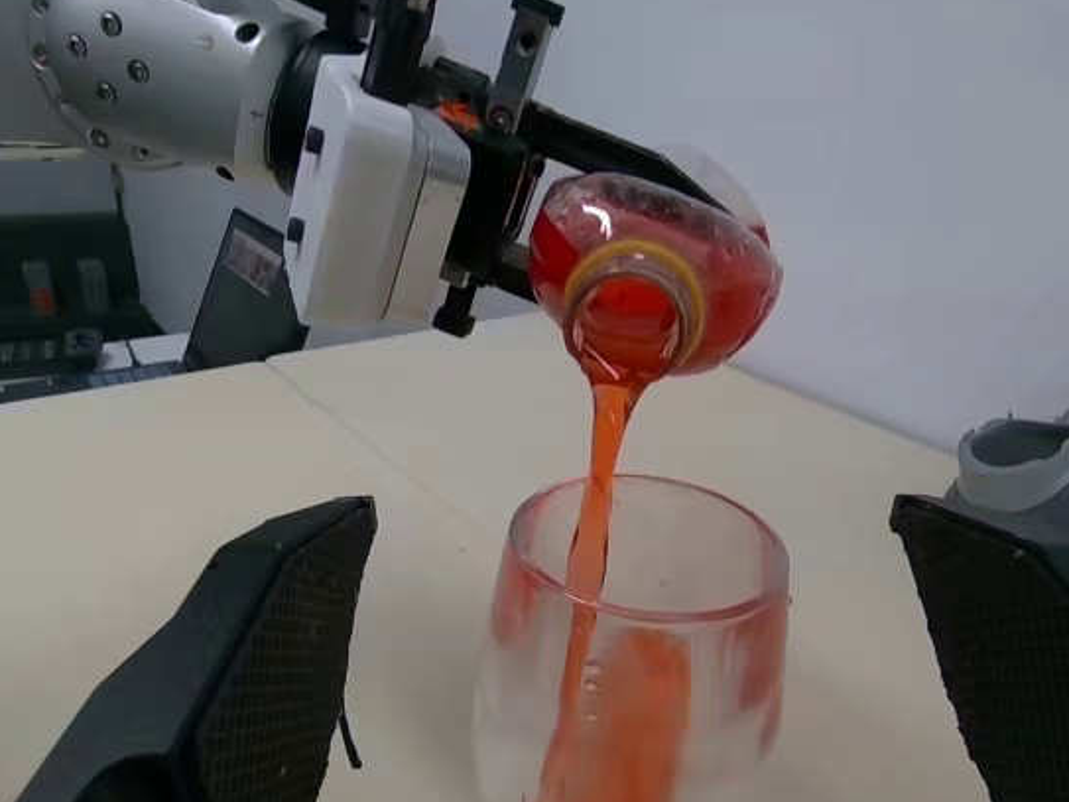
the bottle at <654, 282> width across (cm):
6
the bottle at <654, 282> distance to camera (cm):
17
